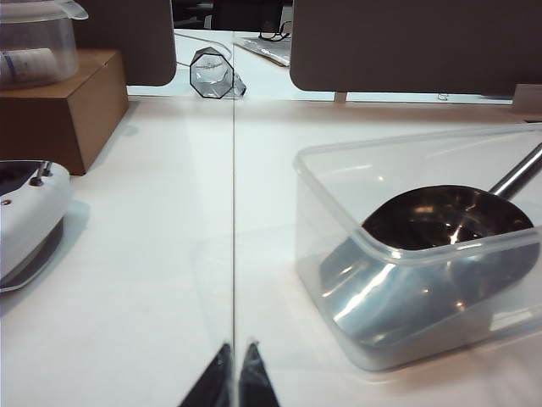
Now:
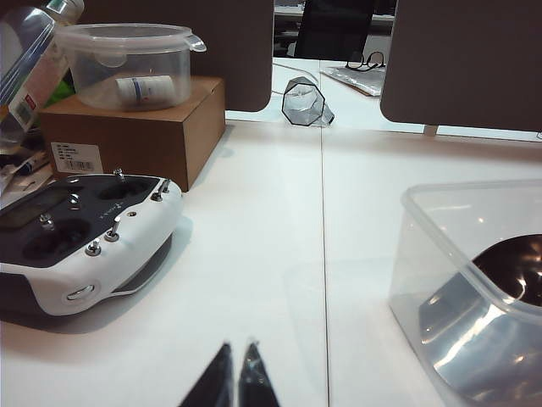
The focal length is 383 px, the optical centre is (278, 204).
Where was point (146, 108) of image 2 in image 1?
[24, 85]
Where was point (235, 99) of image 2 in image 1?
[135, 73]
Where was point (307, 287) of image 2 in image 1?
[215, 261]
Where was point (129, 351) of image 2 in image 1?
[16, 351]
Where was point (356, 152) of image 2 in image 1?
[269, 122]
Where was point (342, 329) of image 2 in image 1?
[249, 297]
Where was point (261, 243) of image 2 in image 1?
[167, 222]
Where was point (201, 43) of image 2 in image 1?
[81, 10]
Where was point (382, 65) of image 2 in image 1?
[295, 35]
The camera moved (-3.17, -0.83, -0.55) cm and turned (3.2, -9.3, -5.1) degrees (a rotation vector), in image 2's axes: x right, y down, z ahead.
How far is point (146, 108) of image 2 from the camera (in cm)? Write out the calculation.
Same point in image 1: (24, 85)
Lens distortion: small
With the camera's turn undone = (24, 85) rotated by (-3.2, 9.3, 5.1) degrees = (118, 100)
Parallax in x = 118 − 146 = -28 px
Pixels from centre = 118 − 278 = -160 px
Depth = (focal length × move right − pixels from centre × move ahead) ÷ parallax = (383 × (-3.17) − (-160) × (-0.55)) ÷ (-28) = (-1214.11 − 88) ÷ (-28) = -1302.11 ÷ (-28) = 46.5 cm
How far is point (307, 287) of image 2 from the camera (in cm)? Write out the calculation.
Same point in image 1: (215, 261)
Lens distortion: small
With the camera's turn undone = (215, 261) rotated by (-3.2, 9.3, 5.1) degrees = (272, 279)
Parallax in x = 272 − 307 = -35 px
Pixels from centre = 272 − 278 = -6 px
Depth = (focal length × move right − pixels from centre × move ahead) ÷ parallax = (383 × (-3.17) − (-6) × (-0.55)) ÷ (-35) = (-1214.11 − 3.3) ÷ (-35) = -1217.41 ÷ (-35) = 34.8 cm
